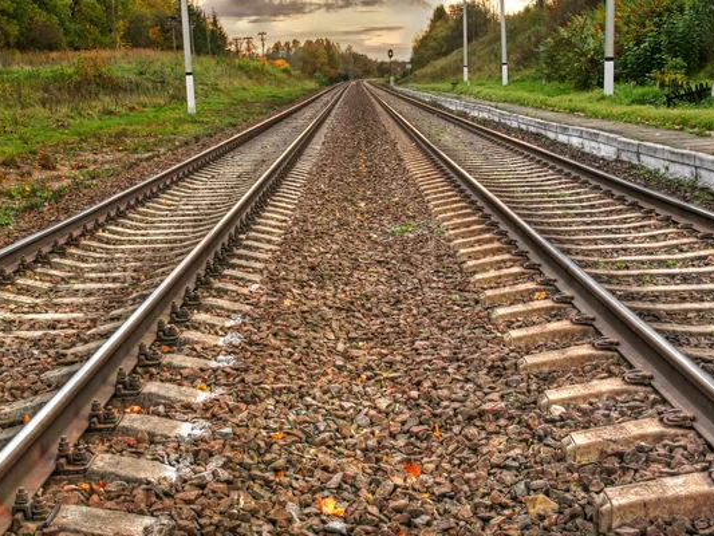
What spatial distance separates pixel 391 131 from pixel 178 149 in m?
5.90

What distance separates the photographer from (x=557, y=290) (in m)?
5.38

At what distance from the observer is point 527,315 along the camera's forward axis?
16.7ft

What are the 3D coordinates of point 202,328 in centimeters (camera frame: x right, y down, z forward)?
(-107, 42, 499)

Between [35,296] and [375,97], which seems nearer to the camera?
[35,296]

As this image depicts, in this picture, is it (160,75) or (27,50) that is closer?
(160,75)

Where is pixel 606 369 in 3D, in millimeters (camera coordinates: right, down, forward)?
(1393, 565, 4051)

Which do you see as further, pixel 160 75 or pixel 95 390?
pixel 160 75

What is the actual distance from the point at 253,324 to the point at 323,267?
165cm

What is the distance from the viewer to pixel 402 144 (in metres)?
16.3

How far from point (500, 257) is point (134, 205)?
5.03m

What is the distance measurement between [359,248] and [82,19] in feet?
255

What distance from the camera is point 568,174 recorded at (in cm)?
1086

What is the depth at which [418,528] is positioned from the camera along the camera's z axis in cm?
301

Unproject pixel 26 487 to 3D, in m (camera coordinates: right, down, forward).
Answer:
(-1.36, 0.90, 2.96)

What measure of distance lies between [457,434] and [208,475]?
1.27m

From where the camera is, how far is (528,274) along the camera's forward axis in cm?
592

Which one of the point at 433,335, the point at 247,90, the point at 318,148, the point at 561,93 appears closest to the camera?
the point at 433,335

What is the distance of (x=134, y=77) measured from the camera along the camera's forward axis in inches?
1214

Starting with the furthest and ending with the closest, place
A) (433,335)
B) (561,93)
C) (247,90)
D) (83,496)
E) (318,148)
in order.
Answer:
(247,90), (561,93), (318,148), (433,335), (83,496)

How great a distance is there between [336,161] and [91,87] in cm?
1557

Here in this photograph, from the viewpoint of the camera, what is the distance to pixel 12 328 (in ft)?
16.7

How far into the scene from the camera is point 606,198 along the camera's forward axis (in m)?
8.98
